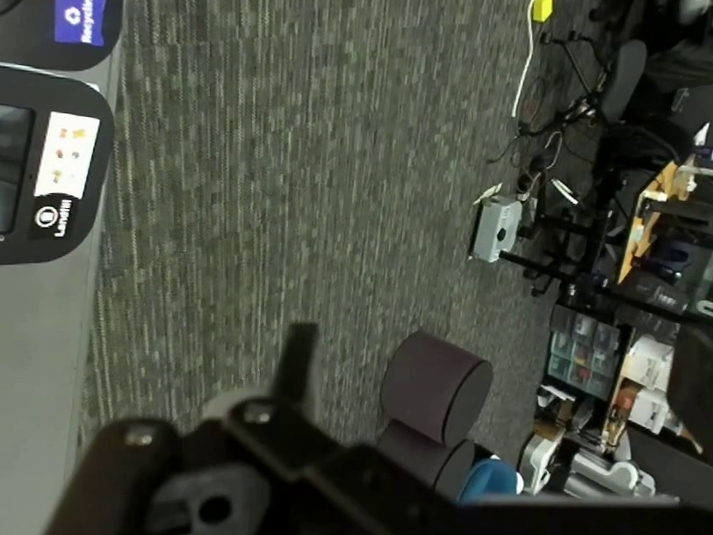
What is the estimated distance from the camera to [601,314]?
4.727m

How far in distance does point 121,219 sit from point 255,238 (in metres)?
0.520

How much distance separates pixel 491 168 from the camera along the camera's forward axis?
3473mm

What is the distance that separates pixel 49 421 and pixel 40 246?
0.877 meters

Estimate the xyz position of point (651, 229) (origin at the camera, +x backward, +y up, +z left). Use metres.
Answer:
(-4.069, 0.242, -1.895)

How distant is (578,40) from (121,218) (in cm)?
288.6

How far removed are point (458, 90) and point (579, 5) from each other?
1.289 metres

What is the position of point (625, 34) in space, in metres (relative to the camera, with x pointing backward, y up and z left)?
(-3.977, 1.450, -1.677)

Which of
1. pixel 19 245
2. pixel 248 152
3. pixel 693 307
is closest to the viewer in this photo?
pixel 19 245

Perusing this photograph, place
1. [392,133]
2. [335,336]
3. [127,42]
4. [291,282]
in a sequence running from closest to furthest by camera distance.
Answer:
[127,42], [291,282], [392,133], [335,336]

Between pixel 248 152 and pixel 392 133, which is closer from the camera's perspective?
pixel 248 152

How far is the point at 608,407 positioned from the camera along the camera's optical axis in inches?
196.46

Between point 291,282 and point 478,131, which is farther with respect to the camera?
point 478,131

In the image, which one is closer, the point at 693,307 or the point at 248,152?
the point at 248,152

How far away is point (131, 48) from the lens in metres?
1.627

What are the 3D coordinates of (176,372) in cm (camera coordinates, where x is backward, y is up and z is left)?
(-213.8, -34.8, 59.2)

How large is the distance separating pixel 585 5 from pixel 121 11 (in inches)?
133.78

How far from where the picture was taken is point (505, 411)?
17.116ft

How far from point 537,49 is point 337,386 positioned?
6.752ft

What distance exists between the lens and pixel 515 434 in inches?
225.77

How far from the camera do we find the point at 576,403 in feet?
17.460

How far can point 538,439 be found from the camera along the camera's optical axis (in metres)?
5.430

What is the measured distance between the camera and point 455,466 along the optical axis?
329.2 centimetres
